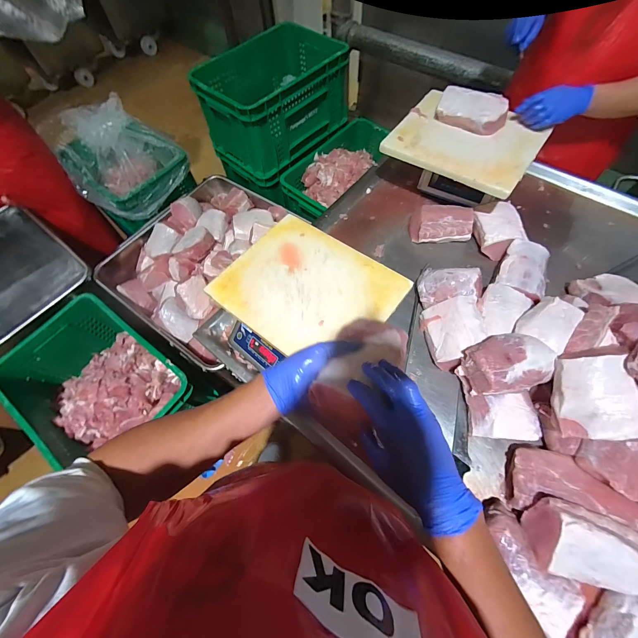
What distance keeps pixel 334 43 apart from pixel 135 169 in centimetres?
101.4

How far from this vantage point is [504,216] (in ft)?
2.668

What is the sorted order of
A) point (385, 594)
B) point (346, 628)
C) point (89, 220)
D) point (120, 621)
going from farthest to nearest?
point (89, 220) → point (385, 594) → point (346, 628) → point (120, 621)

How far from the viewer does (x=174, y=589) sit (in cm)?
15.6

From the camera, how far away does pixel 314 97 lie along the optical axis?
106.9 cm

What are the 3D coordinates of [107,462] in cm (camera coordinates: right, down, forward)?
(-23.0, 15.6, 31.8)

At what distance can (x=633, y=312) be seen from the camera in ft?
1.934

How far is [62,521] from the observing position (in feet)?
0.749

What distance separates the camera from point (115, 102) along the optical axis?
1.252 meters

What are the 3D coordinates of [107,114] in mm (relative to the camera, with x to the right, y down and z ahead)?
(-918, -890, 1269)

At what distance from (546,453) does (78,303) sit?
130.7 centimetres

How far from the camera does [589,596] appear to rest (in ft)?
1.676

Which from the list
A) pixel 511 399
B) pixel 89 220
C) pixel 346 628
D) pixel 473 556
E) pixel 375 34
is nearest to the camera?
pixel 346 628

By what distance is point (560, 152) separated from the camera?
2.985 feet

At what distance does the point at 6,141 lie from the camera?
0.993 metres

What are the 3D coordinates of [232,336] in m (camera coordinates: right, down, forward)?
(-0.213, 0.044, 0.721)

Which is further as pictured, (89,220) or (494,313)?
(89,220)

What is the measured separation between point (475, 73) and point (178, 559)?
2044 millimetres

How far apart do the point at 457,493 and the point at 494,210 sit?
79.7cm

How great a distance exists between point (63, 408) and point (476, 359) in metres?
1.111

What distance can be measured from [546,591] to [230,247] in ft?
3.635

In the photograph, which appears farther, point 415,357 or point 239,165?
point 239,165

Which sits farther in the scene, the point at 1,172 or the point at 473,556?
the point at 1,172
